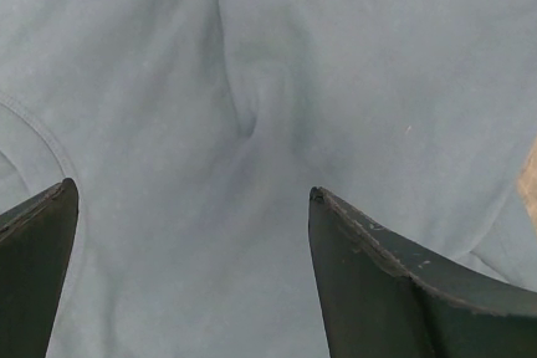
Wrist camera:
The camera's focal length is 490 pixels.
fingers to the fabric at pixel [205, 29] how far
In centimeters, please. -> 18.0cm.
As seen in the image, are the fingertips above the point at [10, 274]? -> Yes.
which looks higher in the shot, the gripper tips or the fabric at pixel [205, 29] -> The fabric at pixel [205, 29].
